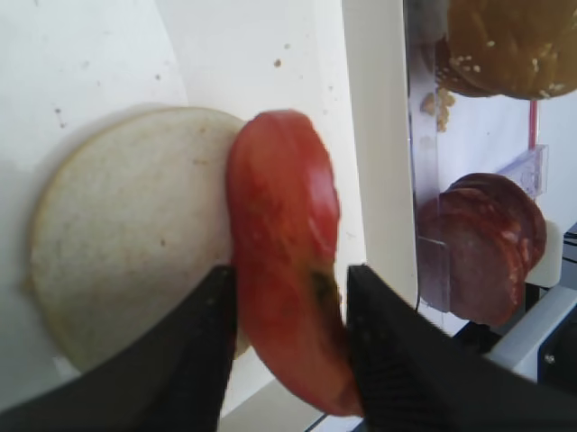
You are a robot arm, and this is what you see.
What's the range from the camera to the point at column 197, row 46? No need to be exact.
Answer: Approx. 0.14 metres.
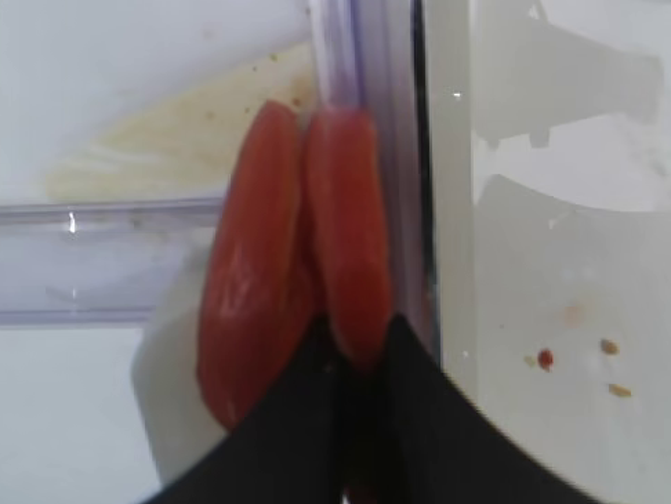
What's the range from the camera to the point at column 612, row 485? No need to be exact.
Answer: Approx. 0.19 metres.
